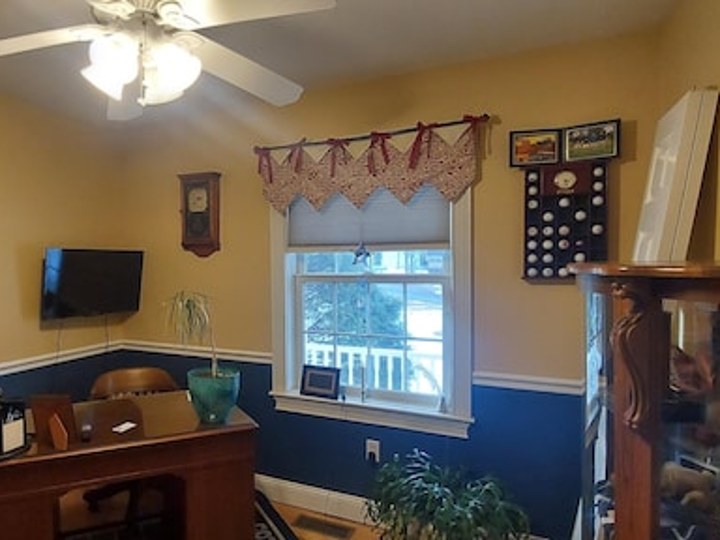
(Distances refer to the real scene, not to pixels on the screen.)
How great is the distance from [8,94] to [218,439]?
91.0 inches

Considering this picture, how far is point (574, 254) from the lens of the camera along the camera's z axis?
2.55m

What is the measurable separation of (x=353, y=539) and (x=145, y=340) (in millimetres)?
1870

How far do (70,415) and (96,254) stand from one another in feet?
4.82

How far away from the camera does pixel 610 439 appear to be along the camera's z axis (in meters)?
1.09

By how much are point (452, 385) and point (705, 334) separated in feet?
6.03

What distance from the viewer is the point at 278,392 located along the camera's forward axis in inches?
123

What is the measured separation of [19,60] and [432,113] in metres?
2.08

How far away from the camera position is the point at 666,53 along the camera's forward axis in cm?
237

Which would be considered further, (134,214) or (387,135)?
(134,214)

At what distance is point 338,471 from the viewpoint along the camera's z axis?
301 centimetres

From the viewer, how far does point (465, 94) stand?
2735mm

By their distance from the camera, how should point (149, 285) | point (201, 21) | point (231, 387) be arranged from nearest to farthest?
1. point (201, 21)
2. point (231, 387)
3. point (149, 285)

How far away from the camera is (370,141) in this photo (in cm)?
287

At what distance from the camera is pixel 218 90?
9.53ft

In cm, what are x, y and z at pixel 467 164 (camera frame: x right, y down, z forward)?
(51, -53, 270)

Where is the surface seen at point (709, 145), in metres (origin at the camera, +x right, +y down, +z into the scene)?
(1.10, -0.40, 1.87)

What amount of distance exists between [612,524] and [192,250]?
279cm

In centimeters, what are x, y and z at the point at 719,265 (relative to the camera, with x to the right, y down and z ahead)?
(51, -1, 85)

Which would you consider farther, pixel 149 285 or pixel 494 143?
pixel 149 285

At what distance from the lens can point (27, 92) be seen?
2706 mm

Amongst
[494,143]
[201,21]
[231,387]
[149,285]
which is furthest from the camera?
[149,285]
